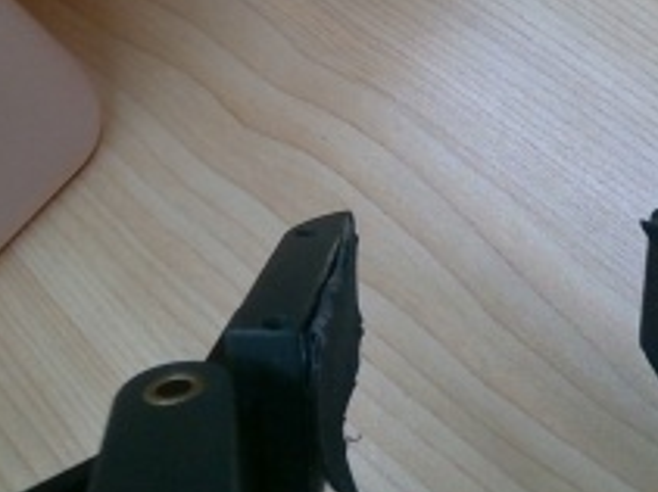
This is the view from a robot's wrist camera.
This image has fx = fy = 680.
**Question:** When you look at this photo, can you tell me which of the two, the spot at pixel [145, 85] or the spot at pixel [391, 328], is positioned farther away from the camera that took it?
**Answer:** the spot at pixel [145, 85]

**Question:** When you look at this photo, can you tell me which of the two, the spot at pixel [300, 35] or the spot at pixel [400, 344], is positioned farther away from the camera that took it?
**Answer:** the spot at pixel [300, 35]

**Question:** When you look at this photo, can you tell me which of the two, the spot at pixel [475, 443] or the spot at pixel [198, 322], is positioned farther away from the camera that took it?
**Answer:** the spot at pixel [198, 322]

